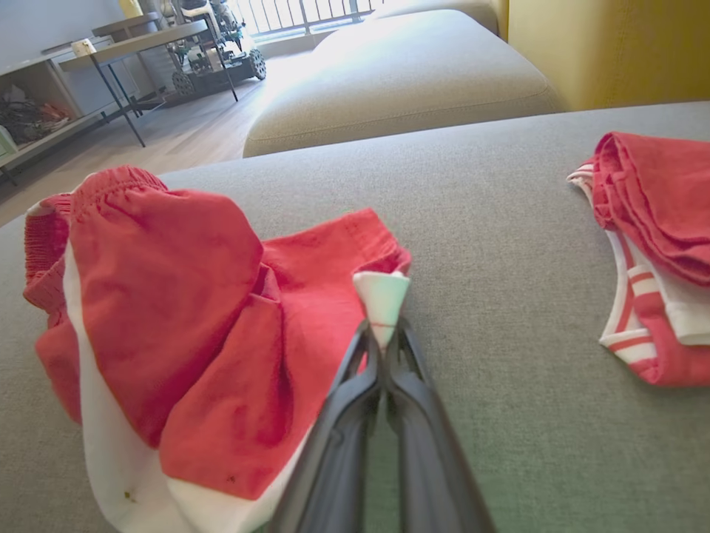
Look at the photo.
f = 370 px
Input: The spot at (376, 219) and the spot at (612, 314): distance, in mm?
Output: approximately 126 millimetres
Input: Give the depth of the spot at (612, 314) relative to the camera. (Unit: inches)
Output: approximately 6.4 inches
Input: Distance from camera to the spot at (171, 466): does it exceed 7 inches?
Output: no
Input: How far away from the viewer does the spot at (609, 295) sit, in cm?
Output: approximately 17.1 centimetres
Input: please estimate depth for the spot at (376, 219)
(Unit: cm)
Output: approximately 20.1 centimetres
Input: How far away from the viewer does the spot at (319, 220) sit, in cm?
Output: approximately 27.8 centimetres
